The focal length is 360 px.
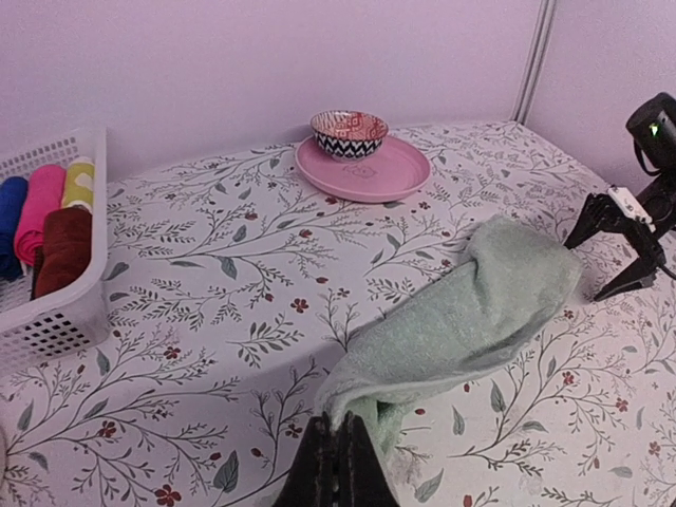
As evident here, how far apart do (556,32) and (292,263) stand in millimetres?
837

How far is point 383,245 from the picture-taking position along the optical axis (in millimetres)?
411

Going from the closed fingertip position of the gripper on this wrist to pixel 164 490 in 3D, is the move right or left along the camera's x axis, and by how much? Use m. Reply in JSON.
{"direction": "left", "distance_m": 0.123}

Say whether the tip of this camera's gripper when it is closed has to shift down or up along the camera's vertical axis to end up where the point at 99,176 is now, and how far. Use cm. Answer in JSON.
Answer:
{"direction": "up", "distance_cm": 12.3}

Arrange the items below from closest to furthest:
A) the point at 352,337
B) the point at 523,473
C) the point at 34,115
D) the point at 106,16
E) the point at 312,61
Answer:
the point at 523,473 → the point at 352,337 → the point at 106,16 → the point at 34,115 → the point at 312,61

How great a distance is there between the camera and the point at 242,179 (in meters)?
0.496

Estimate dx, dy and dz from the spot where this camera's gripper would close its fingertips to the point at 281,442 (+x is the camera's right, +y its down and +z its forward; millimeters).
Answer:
(-40, 93, 147)

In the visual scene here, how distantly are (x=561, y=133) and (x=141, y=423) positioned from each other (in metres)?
0.972

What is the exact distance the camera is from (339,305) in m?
0.343

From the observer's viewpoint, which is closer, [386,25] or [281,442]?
[281,442]

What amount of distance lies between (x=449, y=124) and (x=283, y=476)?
758 mm

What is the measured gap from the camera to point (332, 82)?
57.0 centimetres

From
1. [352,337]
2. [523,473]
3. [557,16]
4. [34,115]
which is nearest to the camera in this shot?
[523,473]

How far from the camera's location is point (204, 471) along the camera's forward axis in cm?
21.6

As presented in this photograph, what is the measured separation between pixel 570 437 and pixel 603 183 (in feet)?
1.986

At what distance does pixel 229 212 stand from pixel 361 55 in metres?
0.357

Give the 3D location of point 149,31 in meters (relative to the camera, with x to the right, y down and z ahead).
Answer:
(-0.252, -0.295, 0.385)

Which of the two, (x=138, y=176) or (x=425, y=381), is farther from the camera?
(x=138, y=176)

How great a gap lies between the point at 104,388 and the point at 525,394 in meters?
0.372

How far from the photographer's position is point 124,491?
192 mm

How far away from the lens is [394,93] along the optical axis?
0.638 meters

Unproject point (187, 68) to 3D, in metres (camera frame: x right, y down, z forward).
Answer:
(-0.212, -0.260, 0.447)

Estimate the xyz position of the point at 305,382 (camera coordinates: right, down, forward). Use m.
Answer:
(-0.023, 0.110, 0.280)

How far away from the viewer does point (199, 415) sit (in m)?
0.248

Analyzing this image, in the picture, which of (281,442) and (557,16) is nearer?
(281,442)

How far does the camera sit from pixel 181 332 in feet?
0.998

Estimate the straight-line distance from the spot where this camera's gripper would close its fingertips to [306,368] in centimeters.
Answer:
20.4
